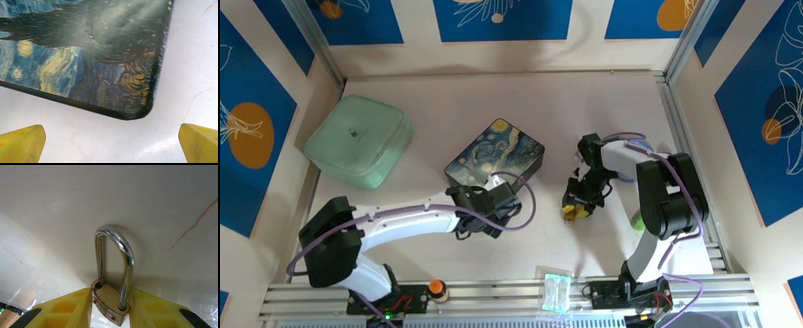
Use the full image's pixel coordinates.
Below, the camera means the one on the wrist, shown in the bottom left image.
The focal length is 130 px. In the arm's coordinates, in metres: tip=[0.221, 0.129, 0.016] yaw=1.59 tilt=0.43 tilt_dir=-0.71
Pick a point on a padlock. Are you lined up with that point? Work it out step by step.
Padlock: pixel (108, 301)
Going straight down, the gripper lands at: (110, 294)
Offset right in the picture ≈ 0.001 m
Offset up in the picture ≈ 0.005 m (measured in the arm's xy plane; from this camera angle, the point appears below the landing spot)
Picture right, in the arm's axes = (cos(yaw), sin(yaw)) = (cos(1.59), sin(1.59)) = (-0.019, 1.000)
Picture up, in the arm's axes = (-sin(yaw), cos(yaw)) = (-1.000, -0.019)
Move = offset right × picture right + offset up × picture up = 0.001 × (-0.019, 1.000) + 0.005 × (-1.000, -0.019) = (-0.005, 0.001) m
New position = tip + move = (0.221, 0.129) + (-0.005, 0.001) = (0.216, 0.130) m
Length of the move = √((-0.005)² + 0.001²) = 0.005 m
Lined up (within 0.02 m)? 0.005 < 0.02, so yes
